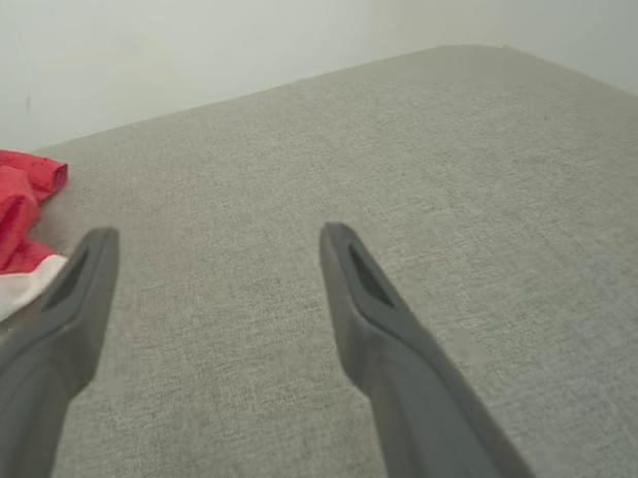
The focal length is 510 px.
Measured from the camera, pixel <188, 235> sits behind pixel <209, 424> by 3.3 inches.
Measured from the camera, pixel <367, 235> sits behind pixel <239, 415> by 2.8 inches.
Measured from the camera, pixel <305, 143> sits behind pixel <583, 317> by 5.2 inches.
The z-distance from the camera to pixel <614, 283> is 8.8 inches.
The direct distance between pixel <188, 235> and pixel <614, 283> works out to 7.7 inches.
